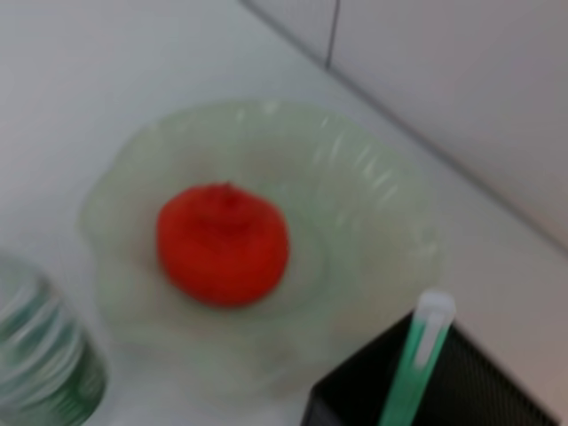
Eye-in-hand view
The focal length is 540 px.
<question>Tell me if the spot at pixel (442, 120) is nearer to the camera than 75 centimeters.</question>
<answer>Yes.</answer>
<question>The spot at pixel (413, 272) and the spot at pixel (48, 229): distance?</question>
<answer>About 25.6 centimeters.</answer>
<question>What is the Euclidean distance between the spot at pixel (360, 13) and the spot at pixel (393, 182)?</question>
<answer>About 14.6 centimeters.</answer>
